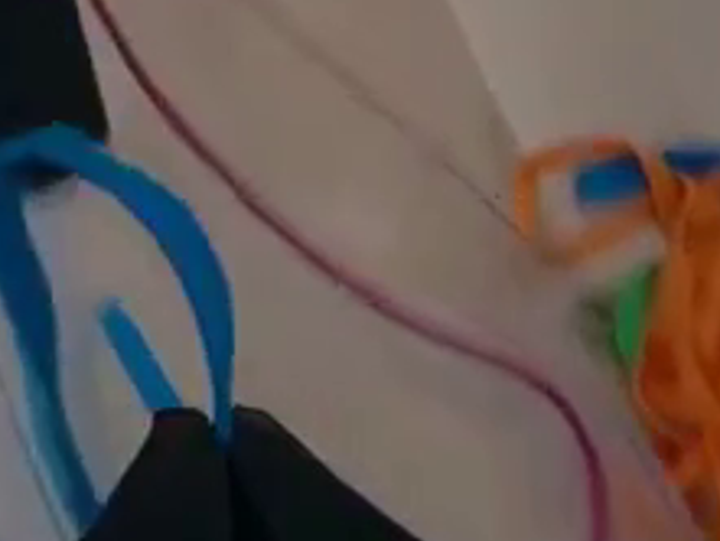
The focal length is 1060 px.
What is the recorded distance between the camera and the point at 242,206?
0.30 m

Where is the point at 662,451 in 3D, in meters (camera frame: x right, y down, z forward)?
(0.068, 0.042, 0.263)

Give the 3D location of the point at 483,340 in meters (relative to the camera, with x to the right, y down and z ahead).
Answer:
(0.030, 0.018, 0.284)

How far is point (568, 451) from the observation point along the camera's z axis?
0.27 metres

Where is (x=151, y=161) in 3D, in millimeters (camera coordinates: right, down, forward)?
(-63, -33, 313)

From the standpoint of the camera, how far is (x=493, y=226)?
29.7 centimetres

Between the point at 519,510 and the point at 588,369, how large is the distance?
0.129 ft

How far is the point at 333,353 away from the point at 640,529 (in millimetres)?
84

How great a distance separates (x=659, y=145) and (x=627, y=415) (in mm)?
75

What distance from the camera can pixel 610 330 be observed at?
0.924 ft

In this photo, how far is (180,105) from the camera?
0.32m

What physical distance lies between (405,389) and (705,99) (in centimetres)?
11.3

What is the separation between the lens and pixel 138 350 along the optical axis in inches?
11.38

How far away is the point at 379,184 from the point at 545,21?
2.71 inches

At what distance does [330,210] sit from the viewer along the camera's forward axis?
30.2 cm

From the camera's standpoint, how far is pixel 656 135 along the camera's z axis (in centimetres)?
30.3

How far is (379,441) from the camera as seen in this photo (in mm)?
275
